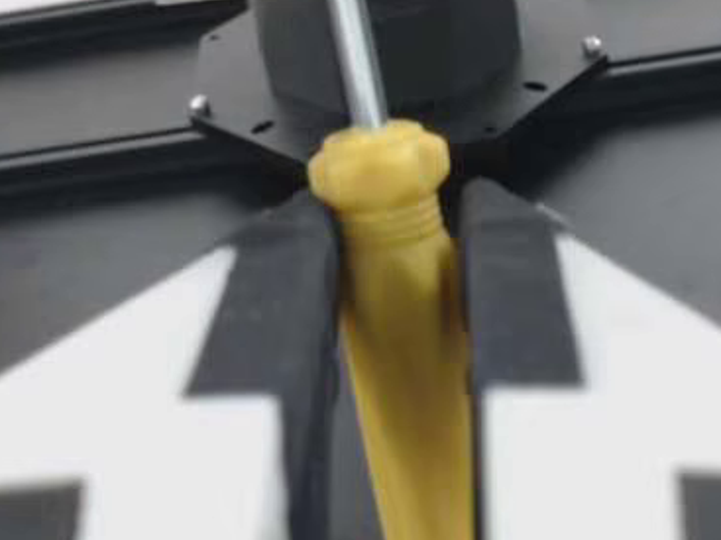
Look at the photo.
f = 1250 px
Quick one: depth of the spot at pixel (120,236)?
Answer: 55.1 cm from the camera.
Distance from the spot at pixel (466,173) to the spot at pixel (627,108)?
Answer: 9.6 cm or so.
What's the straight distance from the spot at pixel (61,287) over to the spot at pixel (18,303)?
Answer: Best guess: 1.8 cm.
